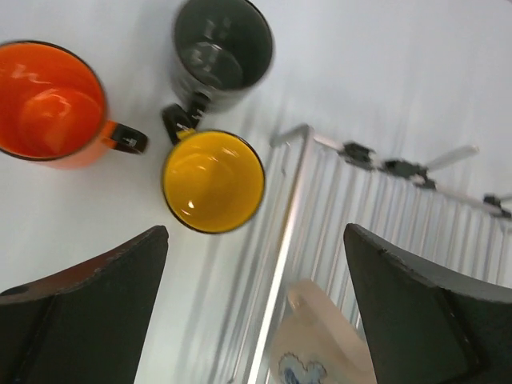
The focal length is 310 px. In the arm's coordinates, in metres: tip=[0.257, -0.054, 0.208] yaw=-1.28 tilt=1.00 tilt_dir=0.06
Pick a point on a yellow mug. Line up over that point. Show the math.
Yellow mug: at (214, 174)
Going straight down, the gripper lands at: (210, 226)
Error right in the picture ≈ 0.017 m
Error up in the picture ≈ 0.054 m
Picture right, in the arm's axes = (cos(yaw), sin(yaw)) = (cos(-1.28), sin(-1.28)) = (0.287, -0.958)
Picture up, in the arm's axes = (-sin(yaw), cos(yaw)) = (0.958, 0.287)
Move = error right · picture right + error up · picture up = 0.017 · (0.287, -0.958) + 0.054 · (0.958, 0.287) = (0.057, -0.001) m
Target = tip + move = (0.257, -0.054) + (0.057, -0.001) = (0.314, -0.055) m
Distance to move = √(0.057² + (-0.001)²) = 0.057 m
Lined up before the move (within 0.02 m)? 0.057 ≥ 0.02, so no
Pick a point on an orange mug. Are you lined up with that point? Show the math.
Orange mug: at (56, 124)
Going straight down, the gripper lands at: (210, 226)
Error right in the picture ≈ -0.134 m
Error up in the picture ≈ 0.097 m
Picture right, in the arm's axes = (cos(yaw), sin(yaw)) = (cos(-1.28), sin(-1.28)) = (0.287, -0.958)
Picture up, in the arm's axes = (-sin(yaw), cos(yaw)) = (0.958, 0.287)
Move = error right · picture right + error up · picture up = -0.134 · (0.287, -0.958) + 0.097 · (0.958, 0.287) = (0.054, 0.156) m
Target = tip + move = (0.257, -0.054) + (0.054, 0.156) = (0.311, 0.102) m
Distance to move = √(0.054² + 0.156²) = 0.165 m
Lined up (within 0.02 m)? 0.165 ≥ 0.02, so no
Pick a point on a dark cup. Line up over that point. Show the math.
Dark cup: at (222, 40)
Going straight down, the gripper lands at: (210, 226)
Error right in the picture ≈ 0.021 m
Error up in the picture ≈ 0.191 m
Picture right, in the arm's axes = (cos(yaw), sin(yaw)) = (cos(-1.28), sin(-1.28)) = (0.287, -0.958)
Picture up, in the arm's axes = (-sin(yaw), cos(yaw)) = (0.958, 0.287)
Move = error right · picture right + error up · picture up = 0.021 · (0.287, -0.958) + 0.191 · (0.958, 0.287) = (0.189, 0.035) m
Target = tip + move = (0.257, -0.054) + (0.189, 0.035) = (0.446, -0.019) m
Distance to move = √(0.189² + 0.035²) = 0.192 m
Lined up before the move (within 0.02 m)? 0.192 ≥ 0.02, so no
